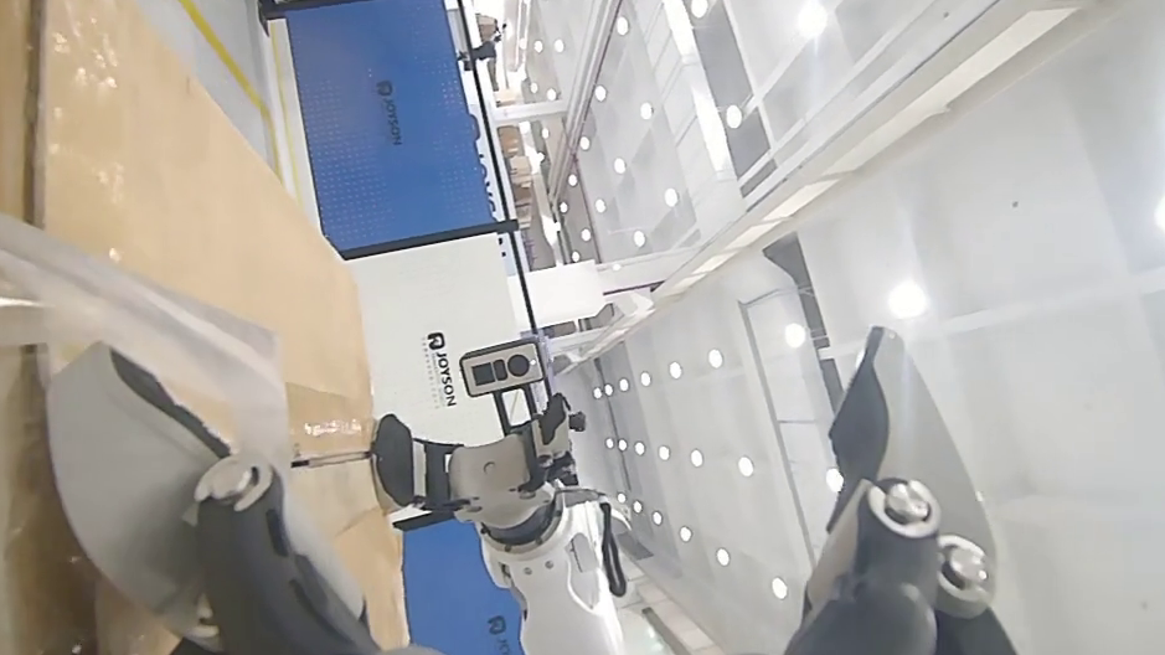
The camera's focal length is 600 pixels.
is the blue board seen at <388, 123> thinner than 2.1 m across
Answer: Yes.
